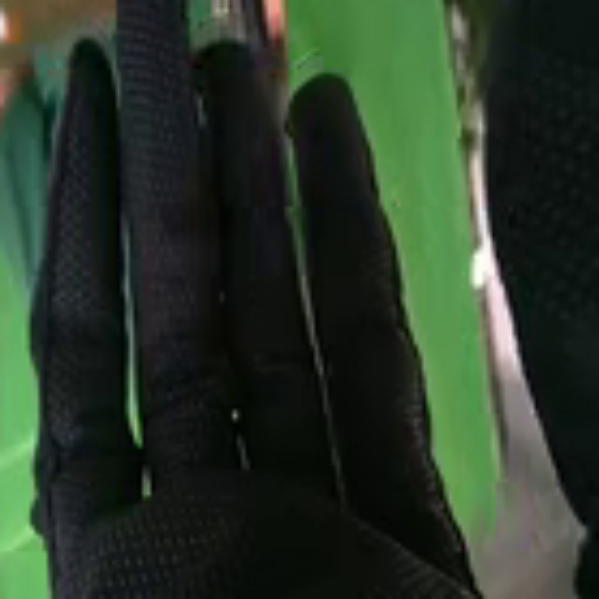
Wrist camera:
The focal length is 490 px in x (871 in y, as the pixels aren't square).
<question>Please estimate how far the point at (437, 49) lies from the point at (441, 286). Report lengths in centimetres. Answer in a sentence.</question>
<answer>As the crow flies, the point at (437, 49) to the point at (441, 286) is 38.9 centimetres.</answer>
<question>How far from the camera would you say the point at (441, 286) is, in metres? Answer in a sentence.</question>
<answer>The estimated depth of the point at (441, 286) from the camera is 1.490 metres.</answer>
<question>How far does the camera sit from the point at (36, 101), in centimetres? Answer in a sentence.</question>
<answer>The point at (36, 101) appears at a camera distance of 71.0 centimetres.</answer>
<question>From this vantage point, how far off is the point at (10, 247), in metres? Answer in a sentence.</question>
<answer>The point at (10, 247) lies at roughly 0.726 metres from the camera.</answer>
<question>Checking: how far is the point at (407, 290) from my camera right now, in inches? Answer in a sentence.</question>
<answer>From the lens, the point at (407, 290) is about 57.2 inches away.</answer>
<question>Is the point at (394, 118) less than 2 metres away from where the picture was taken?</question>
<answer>Yep</answer>
